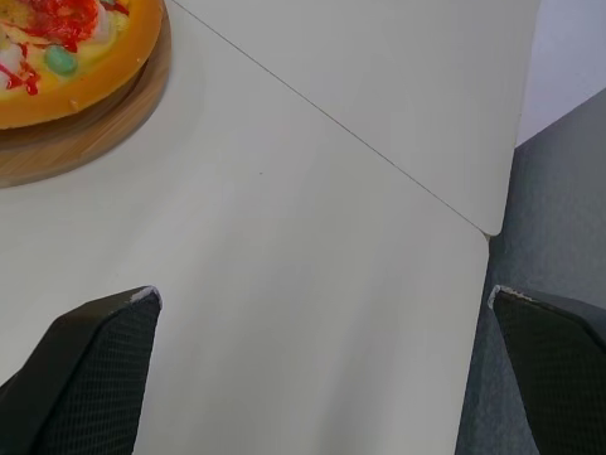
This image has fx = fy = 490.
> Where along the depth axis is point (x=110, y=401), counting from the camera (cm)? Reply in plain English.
From the viewpoint of this photo, point (x=110, y=401) is 7.2 centimeters away.
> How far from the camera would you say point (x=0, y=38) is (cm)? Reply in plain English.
Along the camera's viewing axis, point (x=0, y=38) is 18.2 centimeters out.
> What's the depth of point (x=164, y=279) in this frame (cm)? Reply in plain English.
The depth of point (x=164, y=279) is 21.0 centimeters.
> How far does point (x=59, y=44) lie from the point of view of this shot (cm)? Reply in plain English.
Point (x=59, y=44) sits 19.8 centimeters from the camera.
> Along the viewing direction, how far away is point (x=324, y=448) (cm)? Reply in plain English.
By my estimate, point (x=324, y=448) is 21.8 centimeters from the camera.
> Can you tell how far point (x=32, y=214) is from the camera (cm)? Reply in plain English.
Point (x=32, y=214) sits 19.2 centimeters from the camera.
